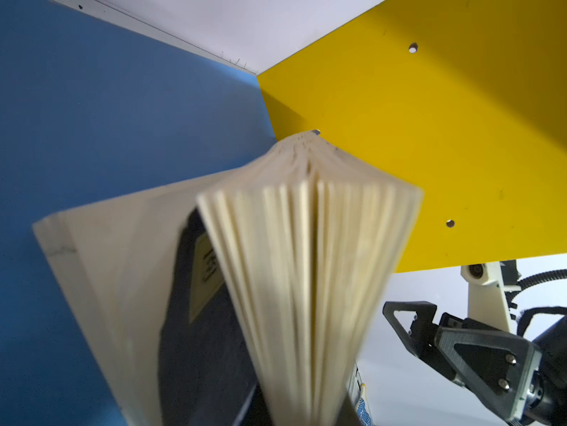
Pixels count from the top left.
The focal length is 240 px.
Checking the spot at (477, 110) against the spot at (34, 410), the farther from the camera turns out to be the spot at (477, 110).
The estimated depth of the spot at (399, 399) from the camera is twenty-seven inches.
In terms of distance to the camera, between the spot at (142, 169) and the spot at (390, 66) the larger belongs to the spot at (390, 66).
The spot at (142, 169) and the spot at (477, 110) sit about eight inches from each other.
The distance from the camera to the spot at (96, 161) comes out to four inches.
The spot at (366, 89) and the spot at (399, 399) are thirty-two inches apart.
The distance from the camera to the spot at (366, 89) comes out to seven inches.
